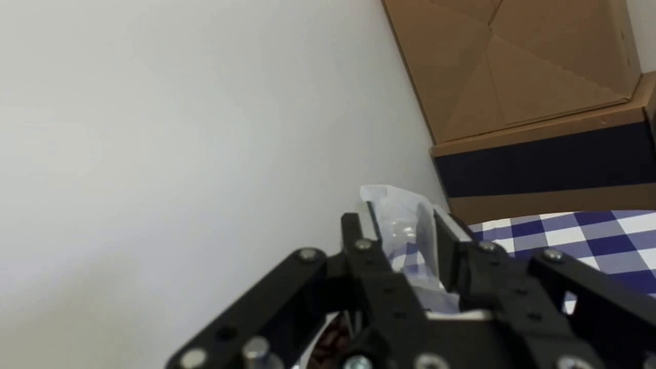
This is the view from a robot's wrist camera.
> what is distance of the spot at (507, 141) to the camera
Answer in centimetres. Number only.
115.2
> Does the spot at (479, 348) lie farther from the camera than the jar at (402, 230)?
No
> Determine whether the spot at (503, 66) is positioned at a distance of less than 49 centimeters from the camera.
No
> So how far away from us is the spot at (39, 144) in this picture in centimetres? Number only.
45.1
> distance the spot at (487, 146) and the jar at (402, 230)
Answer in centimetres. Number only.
114.1
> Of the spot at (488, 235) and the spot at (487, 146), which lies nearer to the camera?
spot at (488, 235)
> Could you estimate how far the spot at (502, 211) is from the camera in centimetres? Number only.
127.6
